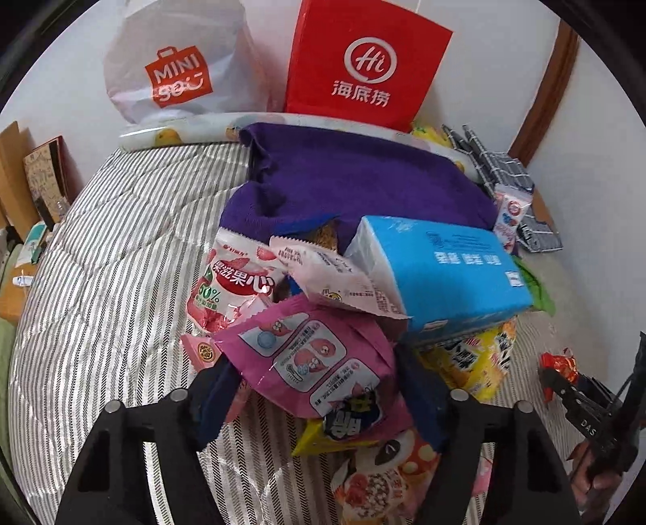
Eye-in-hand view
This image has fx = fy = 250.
In this photo, of the blue tissue pack @ (440, 275) and the purple towel @ (347, 185), the more distant one is the purple towel.
The distance from the camera to the strawberry packet @ (234, 289) comes out to 151 mm.
The distance from the camera to the magenta snack bag @ (318, 355) is 98 mm.
Looking at the point at (274, 165) and the pale pink packet @ (334, 279), the one further back is the point at (274, 165).
From the lens, the point at (460, 408) is about 63 mm away.
In this photo, of the point at (398, 177) and the yellow packet @ (472, 359), the one closer to the camera is the yellow packet @ (472, 359).
